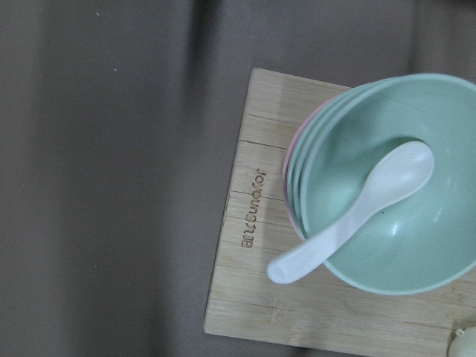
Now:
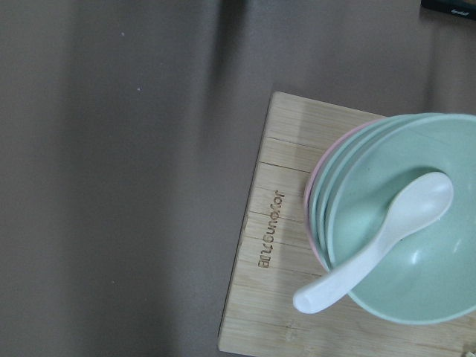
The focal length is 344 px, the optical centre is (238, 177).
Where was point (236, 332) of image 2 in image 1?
[221, 314]
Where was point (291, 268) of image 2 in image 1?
[275, 248]
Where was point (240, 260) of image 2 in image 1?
[223, 241]
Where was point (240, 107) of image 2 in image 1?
[219, 85]
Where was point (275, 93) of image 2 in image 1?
[254, 69]
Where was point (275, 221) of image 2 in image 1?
[257, 200]
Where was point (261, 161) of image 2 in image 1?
[241, 139]
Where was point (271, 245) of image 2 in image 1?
[253, 224]
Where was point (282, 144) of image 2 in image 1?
[263, 122]
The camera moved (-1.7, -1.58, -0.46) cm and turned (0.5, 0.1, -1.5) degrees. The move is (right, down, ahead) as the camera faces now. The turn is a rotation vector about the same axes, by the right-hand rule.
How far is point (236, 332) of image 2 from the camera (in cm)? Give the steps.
Match in image 1: (221, 314)
Lens distortion: small
Without the rotation = (221, 314) rotated by (-0.5, -0.1, 1.5) degrees = (217, 317)
Disparity in x = 217 - 236 = -19 px
Pixels from centre = 217 - 238 = -21 px
Depth = (focal length · move right - pixels from centre · move ahead) / disparity = (344 · (-1.7) - (-21) · (-0.46)) / (-19) = (-584.8 - 9.66) / (-19) = -594.46 / (-19) = 31.3 cm
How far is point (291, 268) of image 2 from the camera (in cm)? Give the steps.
Match in image 1: (275, 248)
Lens distortion: small
Without the rotation = (275, 248) rotated by (-0.5, -0.1, 1.5) degrees = (273, 252)
Disparity in x = 273 - 291 = -18 px
Pixels from centre = 273 - 238 = 35 px
Depth = (focal length · move right - pixels from centre · move ahead) / disparity = (344 · (-1.7) - 35 · (-0.46)) / (-18) = (-584.8 - (-16.1)) / (-18) = -568.7 / (-18) = 31.6 cm
